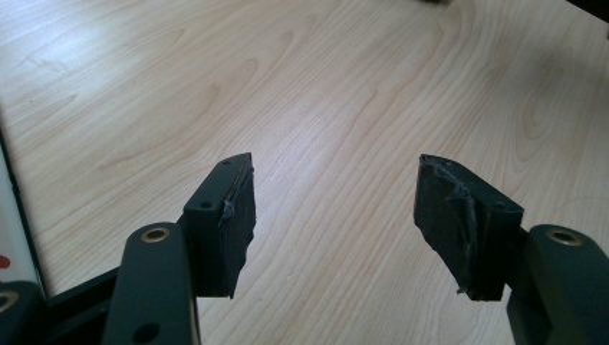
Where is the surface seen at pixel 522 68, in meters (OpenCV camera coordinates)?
(0.223, -0.105, 0.313)

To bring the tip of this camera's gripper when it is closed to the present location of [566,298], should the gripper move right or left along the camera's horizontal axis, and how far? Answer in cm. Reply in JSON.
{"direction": "right", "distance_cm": 3.3}

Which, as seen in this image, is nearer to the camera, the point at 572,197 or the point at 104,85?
the point at 104,85

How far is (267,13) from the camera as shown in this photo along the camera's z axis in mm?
283

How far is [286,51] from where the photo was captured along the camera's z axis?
0.868ft

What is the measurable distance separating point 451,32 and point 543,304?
1.079 ft

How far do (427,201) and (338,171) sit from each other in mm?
122

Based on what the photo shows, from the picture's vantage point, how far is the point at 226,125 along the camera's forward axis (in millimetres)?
218

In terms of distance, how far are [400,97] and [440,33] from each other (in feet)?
0.364

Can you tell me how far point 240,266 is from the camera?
0.086 m

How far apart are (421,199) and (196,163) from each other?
0.148 metres

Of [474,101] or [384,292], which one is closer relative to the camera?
[384,292]

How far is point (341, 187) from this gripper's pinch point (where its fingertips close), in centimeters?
10.0

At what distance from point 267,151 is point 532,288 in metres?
0.171

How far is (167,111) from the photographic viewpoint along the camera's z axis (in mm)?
215

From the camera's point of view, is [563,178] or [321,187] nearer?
[321,187]

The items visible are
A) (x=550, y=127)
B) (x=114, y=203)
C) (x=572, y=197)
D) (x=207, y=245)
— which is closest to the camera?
(x=207, y=245)

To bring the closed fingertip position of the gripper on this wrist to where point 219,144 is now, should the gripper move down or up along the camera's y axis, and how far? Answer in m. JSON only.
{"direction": "up", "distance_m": 0.025}

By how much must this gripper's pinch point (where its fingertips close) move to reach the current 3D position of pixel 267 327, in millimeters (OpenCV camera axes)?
(-29, 75, 51)

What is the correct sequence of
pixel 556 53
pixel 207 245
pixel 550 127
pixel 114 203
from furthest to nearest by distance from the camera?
pixel 556 53
pixel 550 127
pixel 114 203
pixel 207 245

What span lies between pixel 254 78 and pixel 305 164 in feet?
0.275

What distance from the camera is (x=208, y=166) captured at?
0.661 feet

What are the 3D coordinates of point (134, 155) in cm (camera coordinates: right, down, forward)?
(-10.6, -1.0, 19.6)

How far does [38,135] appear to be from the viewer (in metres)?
0.191

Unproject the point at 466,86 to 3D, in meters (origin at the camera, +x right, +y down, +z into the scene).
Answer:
(0.150, -0.078, 0.284)

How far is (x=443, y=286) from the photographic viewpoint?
0.191 meters

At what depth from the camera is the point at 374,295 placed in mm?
181
